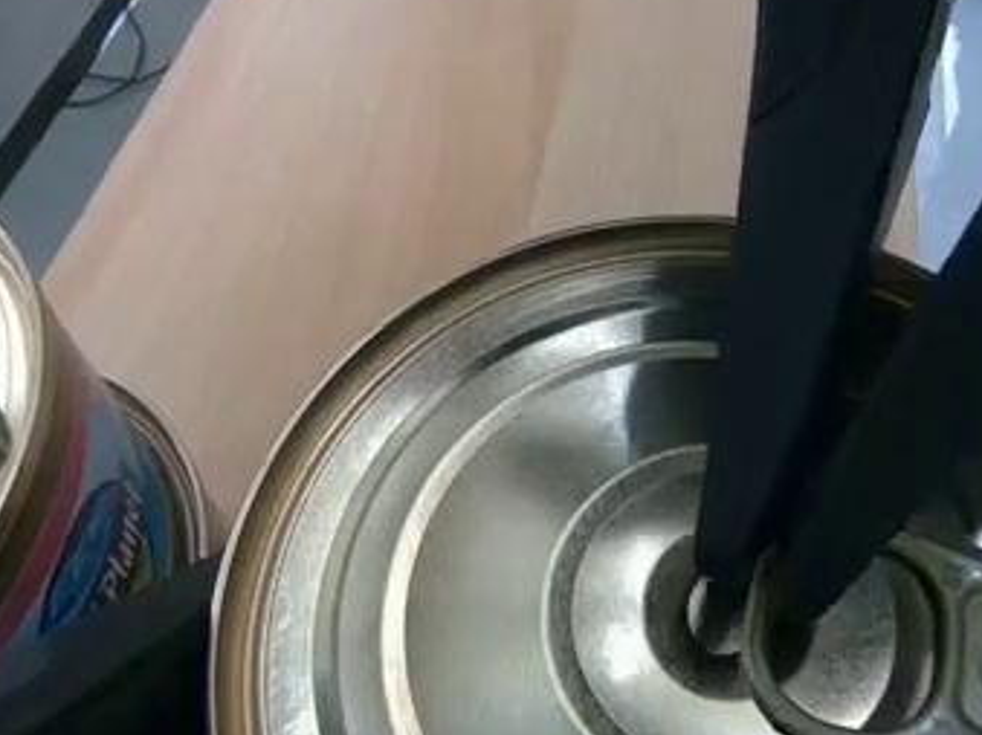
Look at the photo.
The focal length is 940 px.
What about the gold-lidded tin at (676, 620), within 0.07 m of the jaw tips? Yes
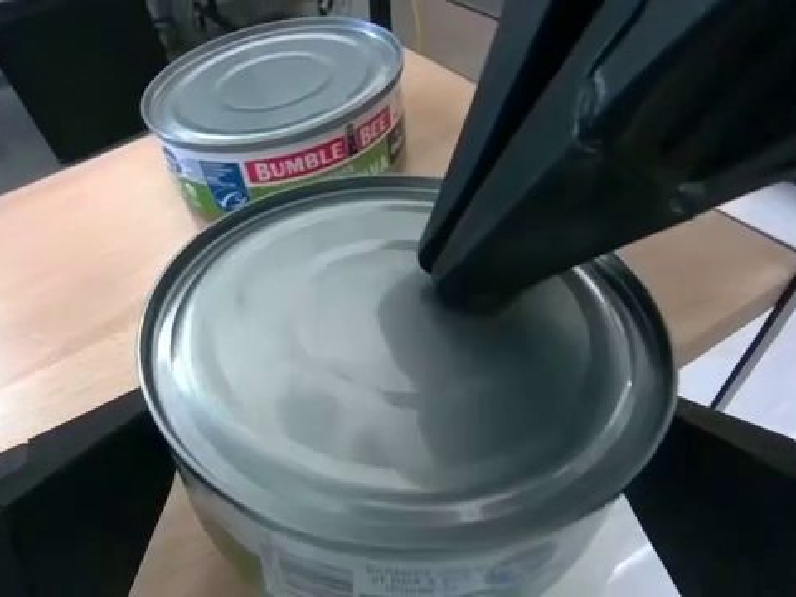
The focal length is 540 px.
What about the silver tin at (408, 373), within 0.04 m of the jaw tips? Yes
